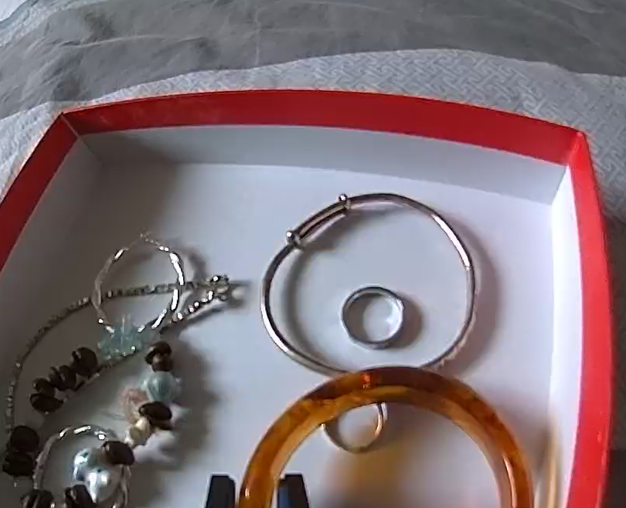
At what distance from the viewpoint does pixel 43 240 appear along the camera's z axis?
0.178 m

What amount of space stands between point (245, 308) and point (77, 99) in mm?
187

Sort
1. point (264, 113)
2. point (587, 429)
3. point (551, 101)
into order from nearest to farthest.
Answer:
point (587, 429) → point (264, 113) → point (551, 101)

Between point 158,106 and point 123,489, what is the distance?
0.465 ft

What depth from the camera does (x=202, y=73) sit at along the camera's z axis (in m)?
0.240

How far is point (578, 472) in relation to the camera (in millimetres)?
92

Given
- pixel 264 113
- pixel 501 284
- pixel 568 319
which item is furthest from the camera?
pixel 264 113

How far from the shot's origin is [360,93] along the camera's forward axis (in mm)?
155

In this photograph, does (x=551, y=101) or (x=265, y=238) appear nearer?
(x=265, y=238)

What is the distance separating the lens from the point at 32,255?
172 mm

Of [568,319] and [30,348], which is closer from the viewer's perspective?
[568,319]

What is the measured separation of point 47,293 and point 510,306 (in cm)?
17.6

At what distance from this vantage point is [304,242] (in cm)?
16.7

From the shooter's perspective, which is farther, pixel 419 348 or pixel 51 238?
pixel 51 238

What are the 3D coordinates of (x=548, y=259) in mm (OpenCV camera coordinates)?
(81, -2, 151)

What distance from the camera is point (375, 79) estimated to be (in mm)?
213

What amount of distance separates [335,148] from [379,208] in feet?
0.090

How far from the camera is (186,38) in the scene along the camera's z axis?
0.270 m

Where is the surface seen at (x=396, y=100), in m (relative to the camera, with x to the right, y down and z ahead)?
(0.029, -0.052, 0.153)

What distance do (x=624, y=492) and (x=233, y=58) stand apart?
260 mm

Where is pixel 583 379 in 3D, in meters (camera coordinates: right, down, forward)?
(0.071, 0.028, 0.106)

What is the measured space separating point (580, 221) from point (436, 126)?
0.185ft

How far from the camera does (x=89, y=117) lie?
18.5cm
